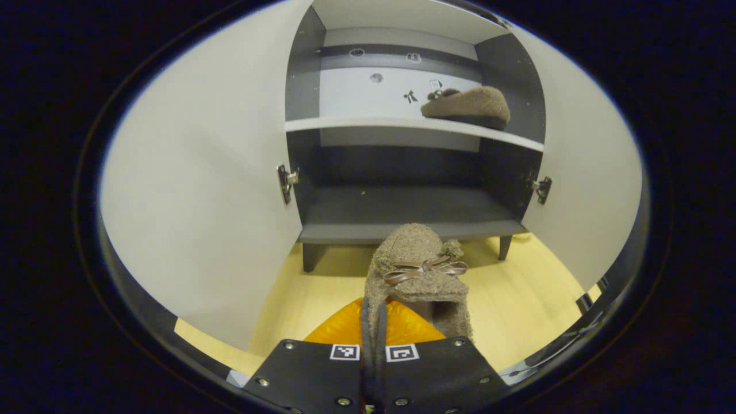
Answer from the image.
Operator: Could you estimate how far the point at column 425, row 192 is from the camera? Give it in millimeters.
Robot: 472 millimeters
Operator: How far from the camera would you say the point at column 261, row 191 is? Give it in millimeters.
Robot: 184 millimeters
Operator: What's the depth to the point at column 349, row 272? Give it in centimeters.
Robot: 36.8 centimeters
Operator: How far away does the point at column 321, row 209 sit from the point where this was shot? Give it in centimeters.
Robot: 38.2 centimeters
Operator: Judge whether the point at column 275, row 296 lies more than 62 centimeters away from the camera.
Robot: no
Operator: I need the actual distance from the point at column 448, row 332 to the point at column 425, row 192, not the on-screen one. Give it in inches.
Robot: 16.1 inches
